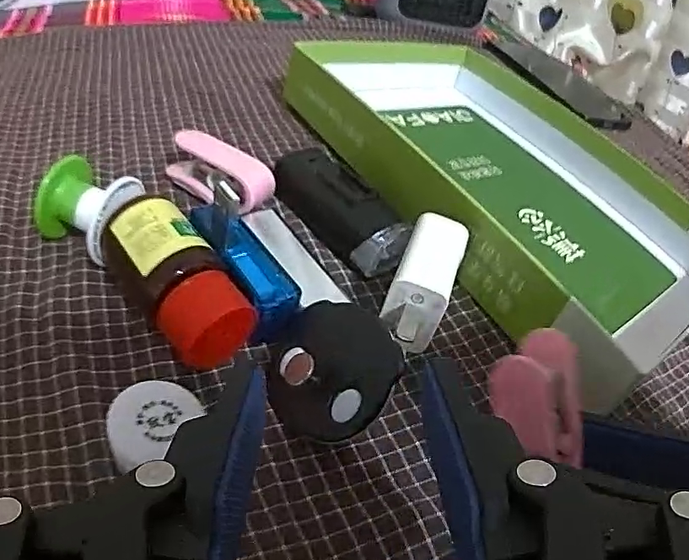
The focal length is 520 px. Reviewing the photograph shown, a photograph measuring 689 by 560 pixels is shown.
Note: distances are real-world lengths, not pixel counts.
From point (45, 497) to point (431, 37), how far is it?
47.4 centimetres

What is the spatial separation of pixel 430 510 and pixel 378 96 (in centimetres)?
25.6

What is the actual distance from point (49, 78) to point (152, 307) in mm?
219

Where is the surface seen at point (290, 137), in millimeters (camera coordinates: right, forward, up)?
(-29, 269, 76)

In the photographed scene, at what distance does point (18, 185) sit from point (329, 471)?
0.593ft

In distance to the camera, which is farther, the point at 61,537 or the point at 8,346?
the point at 8,346

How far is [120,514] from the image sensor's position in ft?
0.222

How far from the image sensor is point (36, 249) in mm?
178

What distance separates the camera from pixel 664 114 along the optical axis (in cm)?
82.7

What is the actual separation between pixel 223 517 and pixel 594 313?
7.54 inches

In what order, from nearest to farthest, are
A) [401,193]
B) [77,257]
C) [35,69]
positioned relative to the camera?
[77,257] → [401,193] → [35,69]

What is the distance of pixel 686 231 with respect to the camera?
0.808ft

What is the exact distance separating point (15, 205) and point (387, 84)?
0.239m

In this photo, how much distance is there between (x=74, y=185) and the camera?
0.170 metres

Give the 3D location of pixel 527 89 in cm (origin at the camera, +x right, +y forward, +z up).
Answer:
(12.2, 31.1, 12.4)

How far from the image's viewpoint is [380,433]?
15.8 centimetres

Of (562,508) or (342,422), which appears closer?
(562,508)

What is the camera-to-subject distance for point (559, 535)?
0.209 ft

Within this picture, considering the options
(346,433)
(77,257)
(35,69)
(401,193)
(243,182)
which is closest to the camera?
(346,433)

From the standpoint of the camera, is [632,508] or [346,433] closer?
[632,508]

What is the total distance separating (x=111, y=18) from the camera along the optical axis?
36.0 centimetres

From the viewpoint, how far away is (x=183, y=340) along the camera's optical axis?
14.5 cm

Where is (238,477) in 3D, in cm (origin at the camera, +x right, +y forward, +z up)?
(-1.9, 8.7, -3.6)
